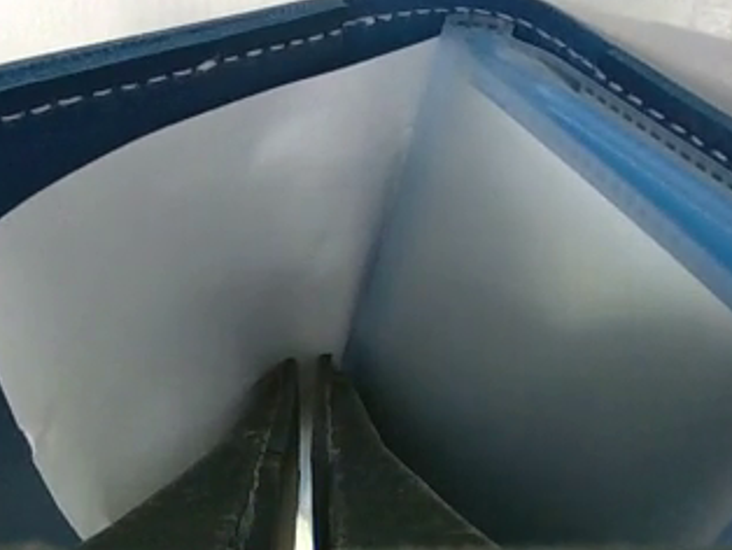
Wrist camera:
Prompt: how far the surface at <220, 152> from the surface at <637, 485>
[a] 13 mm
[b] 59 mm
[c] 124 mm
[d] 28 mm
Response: [b] 59 mm

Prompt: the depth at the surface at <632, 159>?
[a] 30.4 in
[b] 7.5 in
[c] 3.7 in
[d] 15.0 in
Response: [c] 3.7 in

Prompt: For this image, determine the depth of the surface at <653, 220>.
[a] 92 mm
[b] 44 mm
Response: [a] 92 mm

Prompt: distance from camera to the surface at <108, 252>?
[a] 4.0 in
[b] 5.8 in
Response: [a] 4.0 in

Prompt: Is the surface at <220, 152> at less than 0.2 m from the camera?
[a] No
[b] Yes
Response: [b] Yes

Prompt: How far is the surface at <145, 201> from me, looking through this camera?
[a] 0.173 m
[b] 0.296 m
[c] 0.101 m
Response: [c] 0.101 m

